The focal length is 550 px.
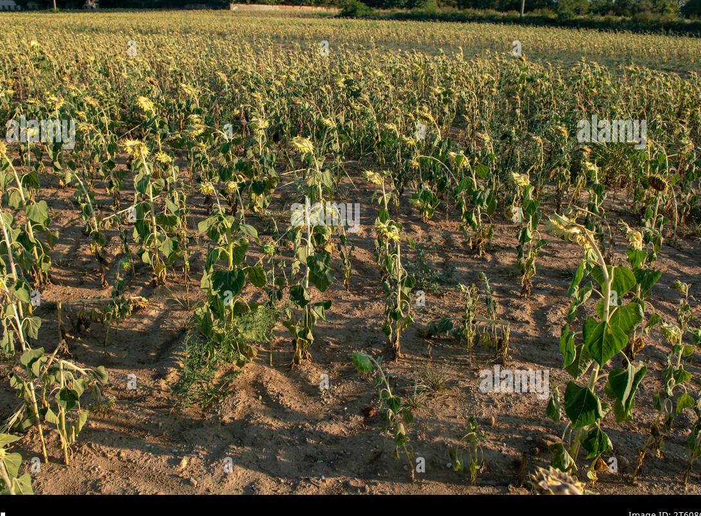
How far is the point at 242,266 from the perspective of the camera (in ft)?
11.8

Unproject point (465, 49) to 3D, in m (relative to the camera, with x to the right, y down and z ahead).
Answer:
(4.70, -8.54, 22.48)

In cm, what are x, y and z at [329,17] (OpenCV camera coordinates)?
(-187, -2111, 4773)

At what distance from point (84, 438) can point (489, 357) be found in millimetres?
2836

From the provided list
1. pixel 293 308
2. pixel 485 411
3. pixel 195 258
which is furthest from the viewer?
pixel 195 258

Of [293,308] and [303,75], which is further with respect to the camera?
[303,75]

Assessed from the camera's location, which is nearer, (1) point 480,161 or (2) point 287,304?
(2) point 287,304

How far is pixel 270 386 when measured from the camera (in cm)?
385

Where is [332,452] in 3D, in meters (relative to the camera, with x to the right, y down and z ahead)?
(-0.11, 1.17, 3.33)

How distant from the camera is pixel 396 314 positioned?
3910mm

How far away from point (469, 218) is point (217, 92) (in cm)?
747

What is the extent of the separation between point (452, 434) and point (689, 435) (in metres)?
1.34

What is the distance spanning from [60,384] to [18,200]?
6.59 feet

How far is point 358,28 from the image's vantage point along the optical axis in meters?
31.9

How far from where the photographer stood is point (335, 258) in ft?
18.2

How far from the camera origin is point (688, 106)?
1009 cm

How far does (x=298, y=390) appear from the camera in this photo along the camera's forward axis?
3829mm

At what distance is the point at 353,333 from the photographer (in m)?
4.43

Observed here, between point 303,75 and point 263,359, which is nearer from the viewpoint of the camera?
point 263,359

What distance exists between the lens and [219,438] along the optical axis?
3.41 metres

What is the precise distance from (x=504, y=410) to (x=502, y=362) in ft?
1.67

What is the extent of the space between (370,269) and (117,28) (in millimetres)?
31593
